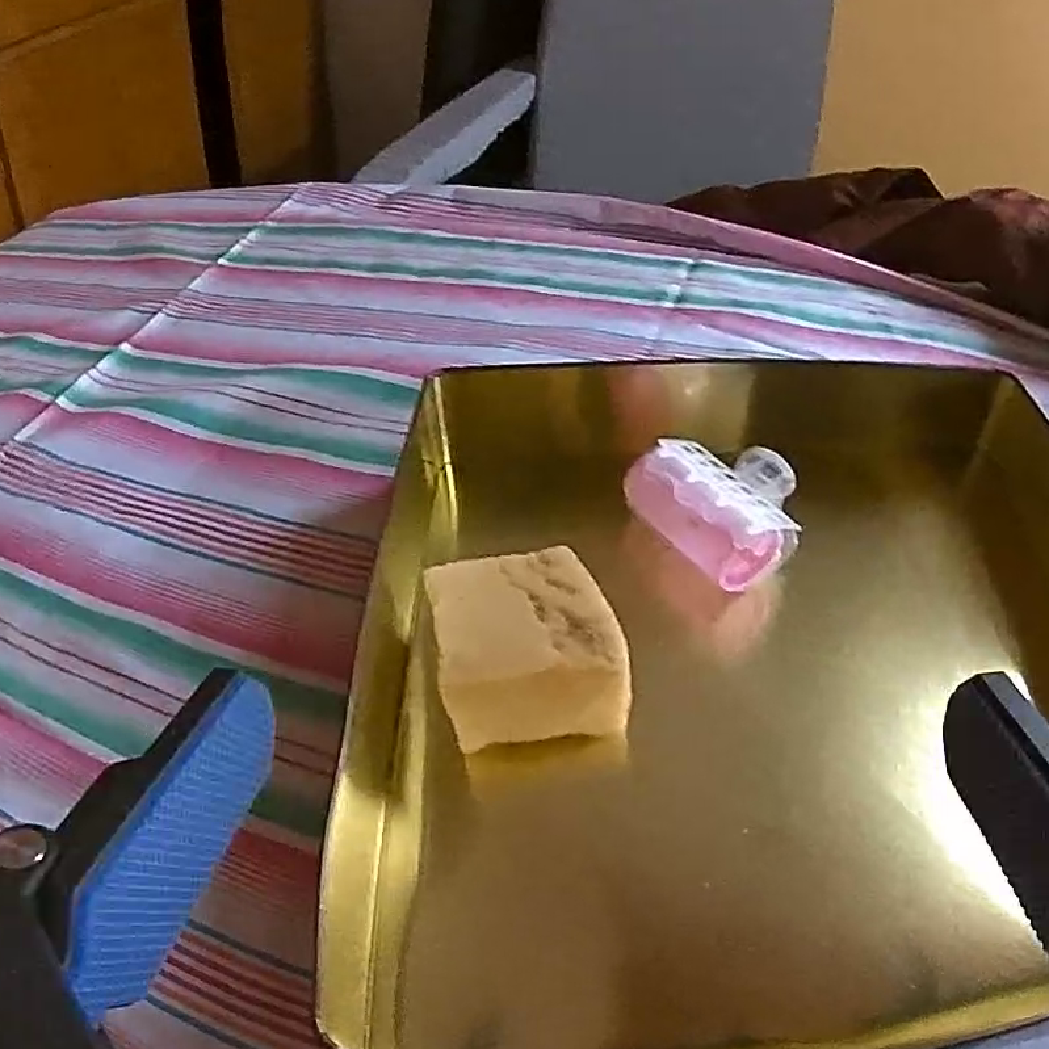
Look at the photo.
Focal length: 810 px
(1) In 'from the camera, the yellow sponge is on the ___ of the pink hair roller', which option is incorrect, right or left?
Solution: right
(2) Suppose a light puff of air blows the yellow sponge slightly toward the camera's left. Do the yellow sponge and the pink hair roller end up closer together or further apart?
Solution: further apart
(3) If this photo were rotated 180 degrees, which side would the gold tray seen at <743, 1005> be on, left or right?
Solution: left
